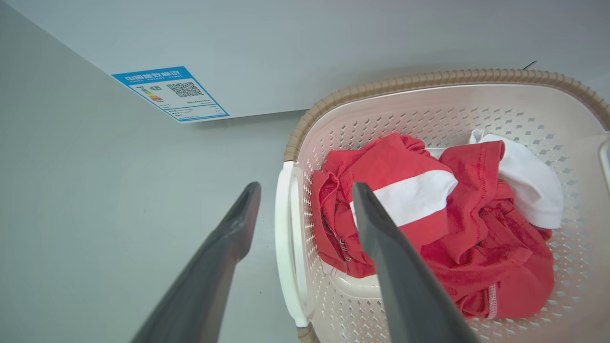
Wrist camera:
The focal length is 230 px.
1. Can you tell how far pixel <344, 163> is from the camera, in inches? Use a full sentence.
Along the camera's viewing axis, pixel <344, 163> is 9.3 in out.
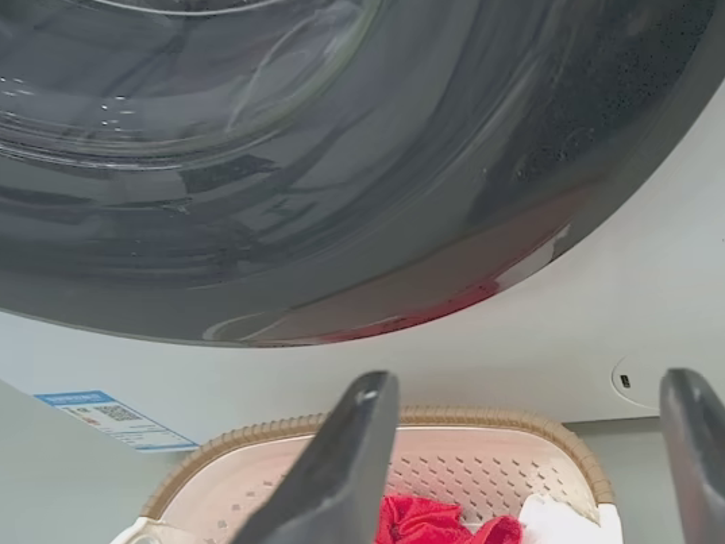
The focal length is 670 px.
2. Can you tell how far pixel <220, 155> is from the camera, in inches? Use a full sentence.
Along the camera's viewing axis, pixel <220, 155> is 12.4 in out.
